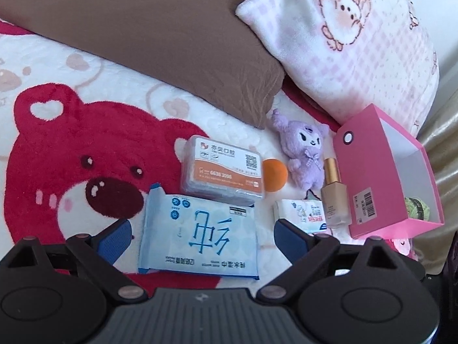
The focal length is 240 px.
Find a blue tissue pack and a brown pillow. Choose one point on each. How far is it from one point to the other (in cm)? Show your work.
Blue tissue pack: pixel (198, 234), depth ≈ 21.4 cm
Brown pillow: pixel (133, 29), depth ≈ 24.9 cm
Offset across the image ≈ 23.6 cm
Depth offset = 24.9 - 21.4 = 3.5 cm
Total distance = √(offset across the image² + depth offset²) = √(23.6² + 3.5²) = 23.9 cm
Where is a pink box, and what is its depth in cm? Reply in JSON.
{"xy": [390, 172], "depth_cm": 27.3}
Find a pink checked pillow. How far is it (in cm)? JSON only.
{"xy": [344, 39], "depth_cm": 27.2}
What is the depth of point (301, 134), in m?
0.314
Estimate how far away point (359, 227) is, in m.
0.308
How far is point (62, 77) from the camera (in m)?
0.240
